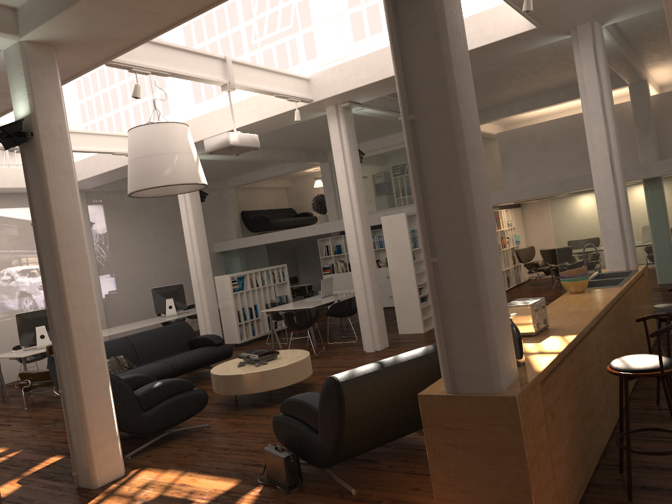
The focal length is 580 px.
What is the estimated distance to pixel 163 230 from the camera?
65.3ft

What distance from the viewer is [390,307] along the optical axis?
18.4 m

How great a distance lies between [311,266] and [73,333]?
1898 centimetres

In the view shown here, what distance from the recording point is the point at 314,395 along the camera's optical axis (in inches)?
228

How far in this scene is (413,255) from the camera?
1294 centimetres

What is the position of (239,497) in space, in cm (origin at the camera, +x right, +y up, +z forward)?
(-93, -237, 562)

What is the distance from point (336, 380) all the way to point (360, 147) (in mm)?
14457

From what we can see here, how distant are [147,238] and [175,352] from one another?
27.5ft

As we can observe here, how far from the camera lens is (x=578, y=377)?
16.0ft

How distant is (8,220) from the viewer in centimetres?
1571

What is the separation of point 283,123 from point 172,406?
6.91 meters

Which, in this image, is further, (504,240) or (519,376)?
(504,240)

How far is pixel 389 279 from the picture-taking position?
18.1 metres

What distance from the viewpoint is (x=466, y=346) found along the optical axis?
3790 millimetres

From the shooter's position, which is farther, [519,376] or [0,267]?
[0,267]

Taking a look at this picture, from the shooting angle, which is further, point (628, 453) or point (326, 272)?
point (326, 272)

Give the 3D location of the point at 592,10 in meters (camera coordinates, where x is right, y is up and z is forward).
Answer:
(3.68, 3.47, 8.36)

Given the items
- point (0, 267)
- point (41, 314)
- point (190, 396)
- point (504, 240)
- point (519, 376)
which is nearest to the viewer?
point (519, 376)

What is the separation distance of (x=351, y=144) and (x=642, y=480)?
8.35m

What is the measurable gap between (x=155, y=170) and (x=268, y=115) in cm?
298

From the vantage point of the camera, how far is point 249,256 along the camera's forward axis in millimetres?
21294

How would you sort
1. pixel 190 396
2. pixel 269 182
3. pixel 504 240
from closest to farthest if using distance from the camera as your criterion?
1. pixel 190 396
2. pixel 504 240
3. pixel 269 182

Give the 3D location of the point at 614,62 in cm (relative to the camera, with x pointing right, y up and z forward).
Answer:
(563, 382, 1175)
